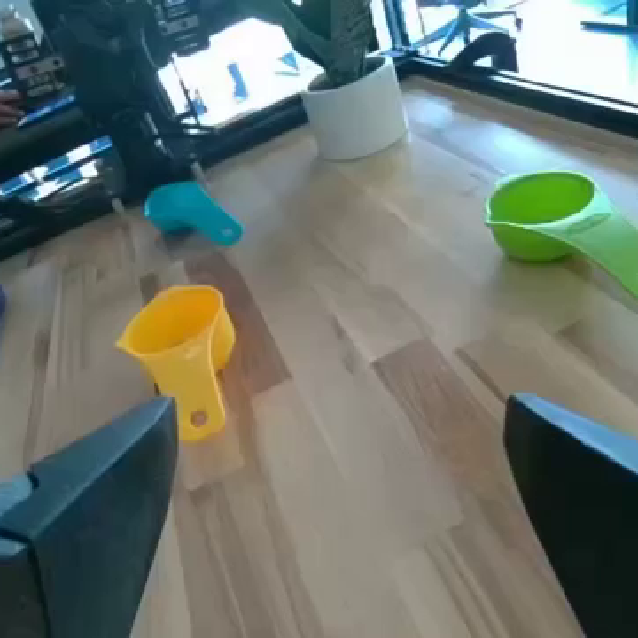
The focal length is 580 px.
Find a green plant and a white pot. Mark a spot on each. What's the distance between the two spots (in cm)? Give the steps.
Green plant: pixel (326, 25), depth: about 52.1 cm
White pot: pixel (358, 123), depth: about 57.2 cm
Gap across the image: about 8.0 cm
Depth gap = 57.2 - 52.1 = 5.1 cm
Distance = sqrt(gap across the image^2 + depth gap^2) = sqrt(8.0^2 + 5.1^2) = 9.5 cm
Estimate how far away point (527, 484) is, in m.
0.10
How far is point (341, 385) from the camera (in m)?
0.34
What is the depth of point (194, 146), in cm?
72.7
